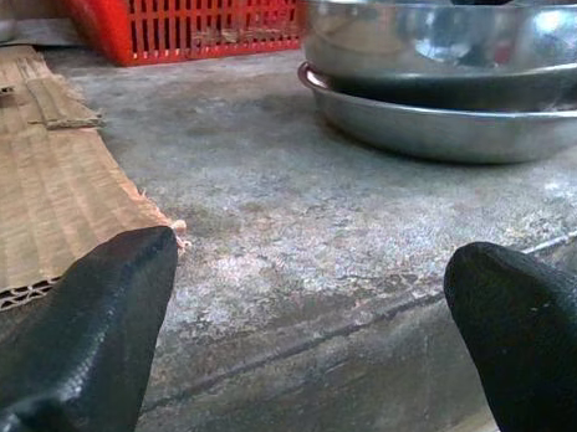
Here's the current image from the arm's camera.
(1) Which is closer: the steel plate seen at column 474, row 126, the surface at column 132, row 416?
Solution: the surface at column 132, row 416
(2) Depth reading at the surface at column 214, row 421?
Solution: approximately 12.4 centimetres
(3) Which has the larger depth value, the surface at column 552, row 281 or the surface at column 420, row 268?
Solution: the surface at column 420, row 268
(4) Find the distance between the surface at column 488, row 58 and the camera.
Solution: approximately 20.6 centimetres
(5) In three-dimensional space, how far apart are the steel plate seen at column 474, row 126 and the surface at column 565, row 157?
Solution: approximately 7.1 centimetres
